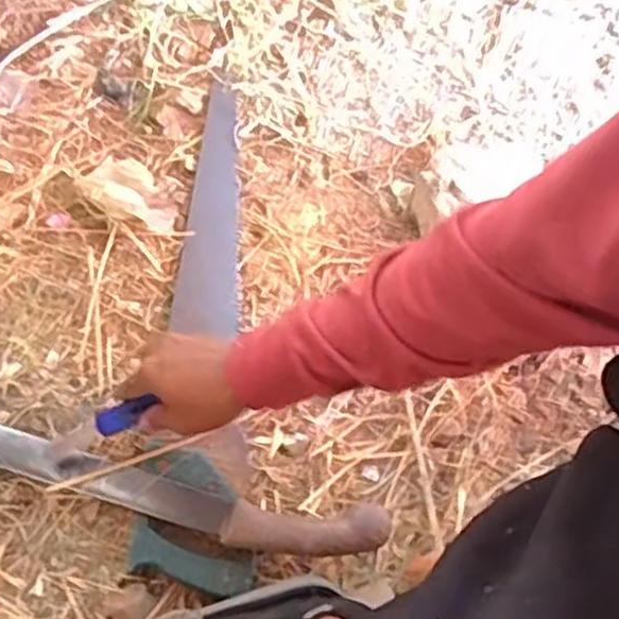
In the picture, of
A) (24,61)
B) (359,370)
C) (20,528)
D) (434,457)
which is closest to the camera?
(359,370)

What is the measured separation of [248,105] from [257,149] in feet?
0.152

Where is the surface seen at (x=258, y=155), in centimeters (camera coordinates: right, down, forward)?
(-5.2, -15.7, 81.1)

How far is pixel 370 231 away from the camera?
0.815 m

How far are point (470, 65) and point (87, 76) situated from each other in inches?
16.46

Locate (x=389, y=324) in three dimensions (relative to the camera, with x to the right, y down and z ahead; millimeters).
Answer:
(46, 8, 466)

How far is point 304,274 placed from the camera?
2.562ft

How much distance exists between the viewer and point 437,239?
1.456 ft

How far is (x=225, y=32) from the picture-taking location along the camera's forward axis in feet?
2.756

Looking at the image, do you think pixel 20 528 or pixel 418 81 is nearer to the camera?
pixel 20 528

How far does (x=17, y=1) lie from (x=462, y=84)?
1.647 ft

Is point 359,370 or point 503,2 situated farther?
point 503,2

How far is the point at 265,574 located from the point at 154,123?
0.458m

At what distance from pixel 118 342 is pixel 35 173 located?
203mm

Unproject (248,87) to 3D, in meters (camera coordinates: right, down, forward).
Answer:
(-0.062, -0.229, 0.817)

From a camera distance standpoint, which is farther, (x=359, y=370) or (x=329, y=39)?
(x=329, y=39)

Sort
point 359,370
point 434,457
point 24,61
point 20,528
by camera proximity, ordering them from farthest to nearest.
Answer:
point 24,61 → point 434,457 → point 20,528 → point 359,370

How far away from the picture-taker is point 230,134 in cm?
81.3

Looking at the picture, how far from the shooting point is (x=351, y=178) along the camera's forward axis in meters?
0.828

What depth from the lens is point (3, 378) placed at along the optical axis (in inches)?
27.45

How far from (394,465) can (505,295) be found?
1.196 ft

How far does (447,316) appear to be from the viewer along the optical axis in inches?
17.38

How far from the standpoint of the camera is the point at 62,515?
0.667 meters
